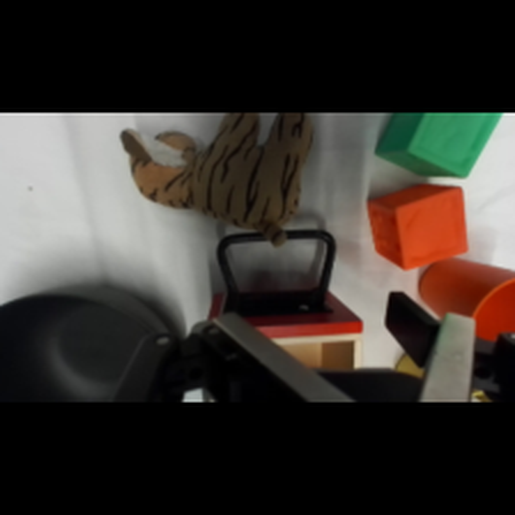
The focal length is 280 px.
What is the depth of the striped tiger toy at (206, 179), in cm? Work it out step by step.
True size ≈ 12.4 cm
Endpoints: (134, 179), (300, 179)
Size in pixels = 300 - 134 = 166 px
Distance from the camera = focal length * true size / size in pixels = 280 * 12.4 / 166 = 20.9 cm
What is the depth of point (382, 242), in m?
0.267
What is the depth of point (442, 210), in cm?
22.9
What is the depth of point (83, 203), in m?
0.255
